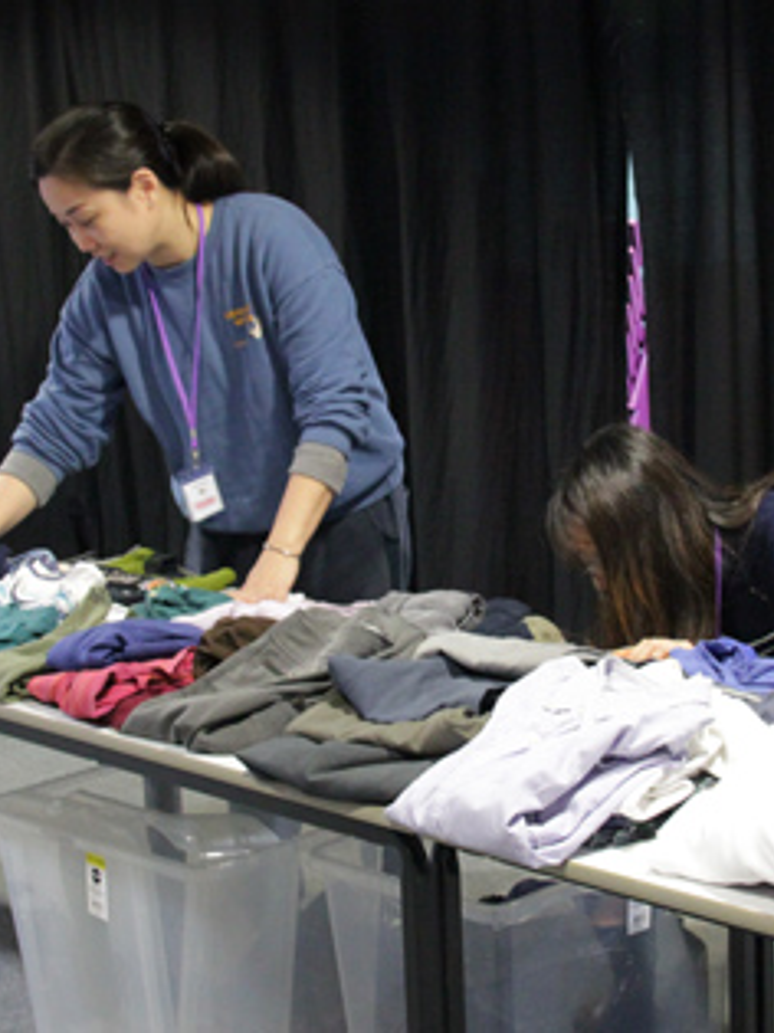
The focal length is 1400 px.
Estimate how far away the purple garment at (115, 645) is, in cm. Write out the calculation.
Endpoints: (47, 656), (203, 632)
Actual size: about 21.0 cm
Apparent size = sqrt((203 - 47)^2 + (656 - 632)^2) = 158 px
Depth = focal length * actual size / apparent size = 1400 * 21.0 / 158 = 186.1 cm
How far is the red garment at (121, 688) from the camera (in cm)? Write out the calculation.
Endpoints: (29, 695), (195, 667)
Actual size: about 21.3 cm
Apparent size = sqrt((195 - 29)^2 + (695 - 667)^2) = 168 px
Depth = focal length * actual size / apparent size = 1400 * 21.3 / 168 = 177.5 cm
